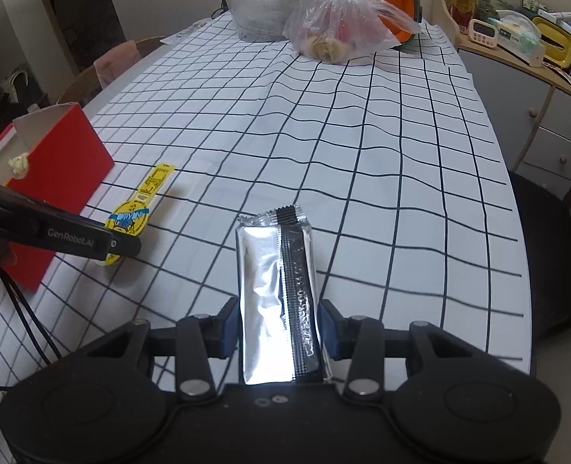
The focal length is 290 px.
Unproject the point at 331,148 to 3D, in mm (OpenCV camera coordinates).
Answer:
(49, -90, 298)

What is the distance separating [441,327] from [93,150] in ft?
1.348

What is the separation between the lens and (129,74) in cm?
55.2

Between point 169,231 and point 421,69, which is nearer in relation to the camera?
point 169,231

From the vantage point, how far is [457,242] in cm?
21.8

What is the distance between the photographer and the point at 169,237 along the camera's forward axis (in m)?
0.254

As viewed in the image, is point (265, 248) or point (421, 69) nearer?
point (265, 248)

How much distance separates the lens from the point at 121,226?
22.2 cm

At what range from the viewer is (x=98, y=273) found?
240mm

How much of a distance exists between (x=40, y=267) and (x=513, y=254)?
0.494 meters

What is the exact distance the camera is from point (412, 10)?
36.7cm

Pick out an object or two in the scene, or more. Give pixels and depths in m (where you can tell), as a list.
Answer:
- pouch (132, 210): 0.233 m
- orange basket (397, 2)
- red box (63, 168): 0.252 m
- grey container (255, 10): 0.468 m
- silver foil snack bar (276, 279): 0.139 m
- sideboard (537, 104)

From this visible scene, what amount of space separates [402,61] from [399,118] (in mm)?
209

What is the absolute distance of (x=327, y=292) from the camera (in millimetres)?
209

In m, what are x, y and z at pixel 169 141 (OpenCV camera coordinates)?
(-0.151, -0.119, 0.343)

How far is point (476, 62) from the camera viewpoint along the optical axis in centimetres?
46.3

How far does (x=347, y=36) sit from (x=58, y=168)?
1.506 ft
